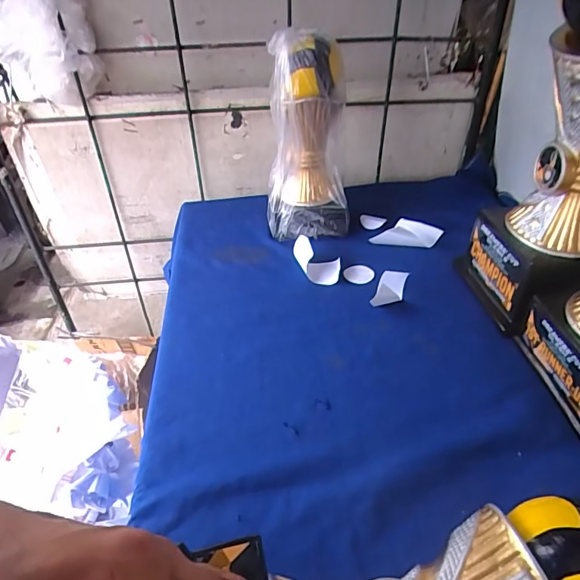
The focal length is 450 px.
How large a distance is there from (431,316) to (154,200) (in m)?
0.736

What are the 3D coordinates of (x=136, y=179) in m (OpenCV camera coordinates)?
(-0.368, -0.265, 1.073)

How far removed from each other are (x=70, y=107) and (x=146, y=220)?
0.301 m

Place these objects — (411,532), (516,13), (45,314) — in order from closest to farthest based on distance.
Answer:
(411,532) < (516,13) < (45,314)

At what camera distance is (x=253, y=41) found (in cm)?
89.5

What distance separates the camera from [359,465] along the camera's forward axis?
49.8cm

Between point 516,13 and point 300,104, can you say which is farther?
point 516,13

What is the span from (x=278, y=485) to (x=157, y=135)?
2.726 ft

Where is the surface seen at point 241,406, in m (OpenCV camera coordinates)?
(-0.062, 0.150, 0.575)

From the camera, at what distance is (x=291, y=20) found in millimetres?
681

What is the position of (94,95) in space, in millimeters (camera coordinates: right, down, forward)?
(-422, -419, 962)

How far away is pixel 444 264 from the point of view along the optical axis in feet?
2.577

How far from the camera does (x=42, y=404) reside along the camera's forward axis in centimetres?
115.6

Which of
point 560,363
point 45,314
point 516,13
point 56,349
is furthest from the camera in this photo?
point 45,314

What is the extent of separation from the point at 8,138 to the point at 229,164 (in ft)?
1.648

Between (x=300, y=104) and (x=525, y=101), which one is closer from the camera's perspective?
(x=300, y=104)

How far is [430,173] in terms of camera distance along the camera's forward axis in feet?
3.447

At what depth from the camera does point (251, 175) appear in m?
1.041

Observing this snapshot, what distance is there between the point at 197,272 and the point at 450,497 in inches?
20.93

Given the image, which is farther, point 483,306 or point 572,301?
point 483,306

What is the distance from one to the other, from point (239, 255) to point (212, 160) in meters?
0.326

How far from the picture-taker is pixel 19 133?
3.269ft

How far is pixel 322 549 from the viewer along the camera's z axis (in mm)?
438
